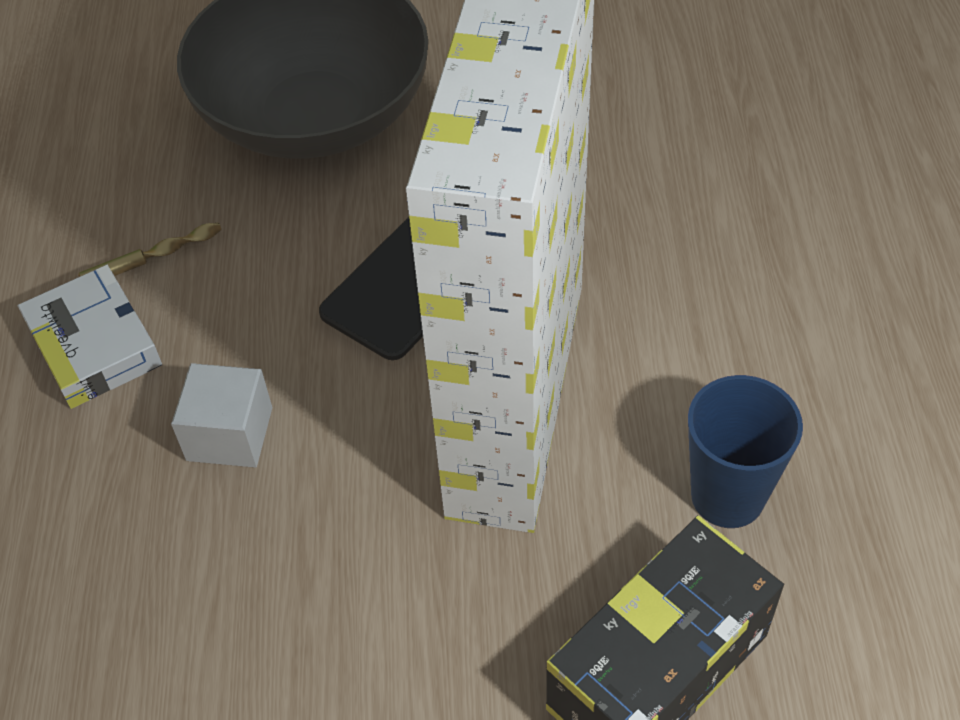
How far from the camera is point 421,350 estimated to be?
0.947m

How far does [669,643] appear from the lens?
73.2 centimetres

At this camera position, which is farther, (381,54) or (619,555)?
(381,54)

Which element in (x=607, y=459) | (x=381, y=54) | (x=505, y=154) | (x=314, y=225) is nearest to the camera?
(x=505, y=154)

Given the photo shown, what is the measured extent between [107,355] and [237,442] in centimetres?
12.8

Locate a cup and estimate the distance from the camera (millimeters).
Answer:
(739, 437), 854 millimeters

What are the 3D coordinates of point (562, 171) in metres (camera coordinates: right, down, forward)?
(0.045, -0.102, 0.717)

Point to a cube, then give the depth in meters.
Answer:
(222, 415), 0.861 meters

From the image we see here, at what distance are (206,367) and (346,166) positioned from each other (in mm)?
247

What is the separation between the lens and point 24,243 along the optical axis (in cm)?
102.0

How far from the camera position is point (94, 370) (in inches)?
36.03

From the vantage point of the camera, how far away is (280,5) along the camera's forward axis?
3.663ft

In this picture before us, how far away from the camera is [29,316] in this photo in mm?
945

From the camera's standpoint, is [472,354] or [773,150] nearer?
[472,354]

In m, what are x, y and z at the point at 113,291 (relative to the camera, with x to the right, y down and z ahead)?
(-0.265, -0.050, 0.956)

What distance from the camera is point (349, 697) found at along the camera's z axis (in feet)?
2.613

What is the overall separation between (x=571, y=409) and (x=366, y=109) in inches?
13.20

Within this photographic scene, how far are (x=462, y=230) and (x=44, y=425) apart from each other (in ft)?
1.408

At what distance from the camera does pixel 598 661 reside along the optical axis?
2.385ft
